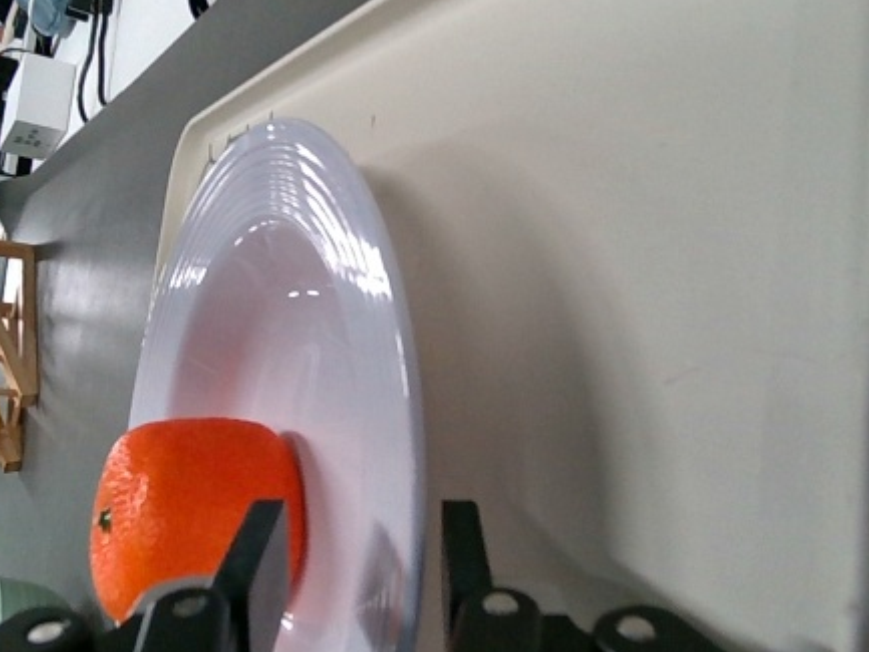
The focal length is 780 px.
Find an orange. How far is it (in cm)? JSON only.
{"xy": [179, 508], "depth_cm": 21.1}
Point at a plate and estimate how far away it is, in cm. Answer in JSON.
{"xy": [292, 319], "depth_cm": 25.3}
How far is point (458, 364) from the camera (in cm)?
19.9
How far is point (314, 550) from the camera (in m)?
0.224
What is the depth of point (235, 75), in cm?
40.3
